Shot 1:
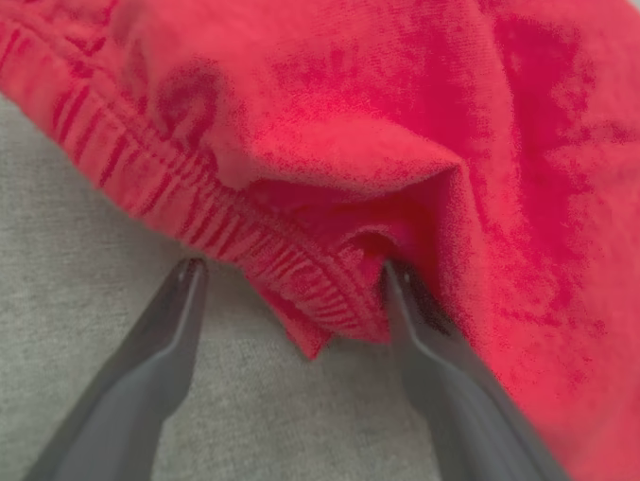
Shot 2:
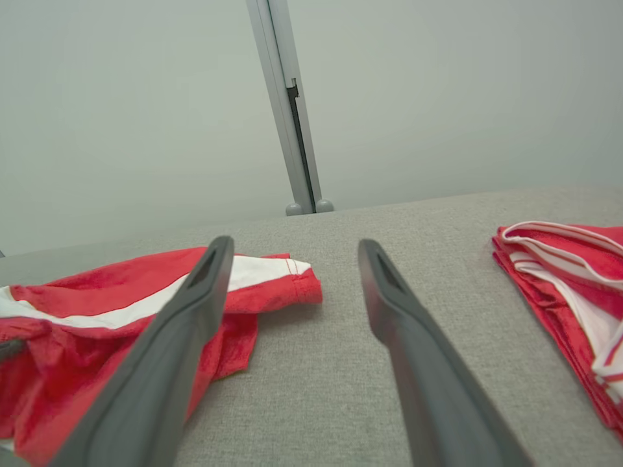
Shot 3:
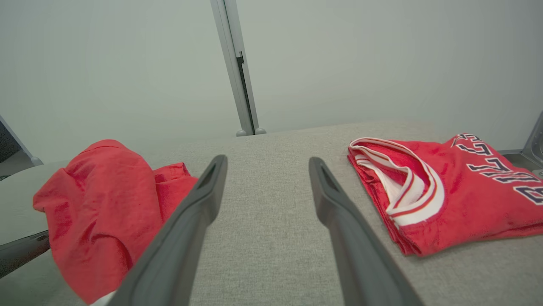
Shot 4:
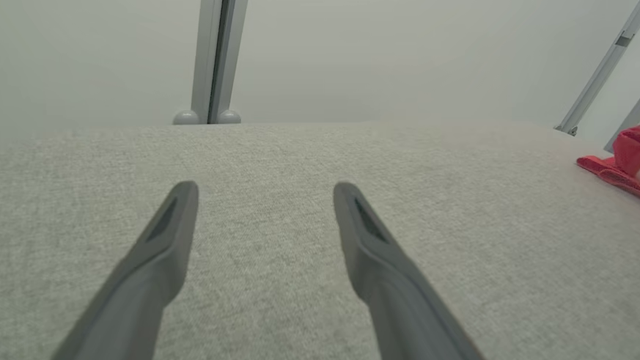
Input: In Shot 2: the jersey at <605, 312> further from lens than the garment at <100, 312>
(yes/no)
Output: no
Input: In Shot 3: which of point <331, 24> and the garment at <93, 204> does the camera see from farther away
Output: point <331, 24>
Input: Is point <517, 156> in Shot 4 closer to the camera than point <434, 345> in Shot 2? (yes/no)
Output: no
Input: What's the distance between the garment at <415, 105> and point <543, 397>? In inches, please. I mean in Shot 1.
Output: 3
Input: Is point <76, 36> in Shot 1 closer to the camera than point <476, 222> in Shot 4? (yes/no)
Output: yes
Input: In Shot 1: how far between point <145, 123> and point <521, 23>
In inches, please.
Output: 3
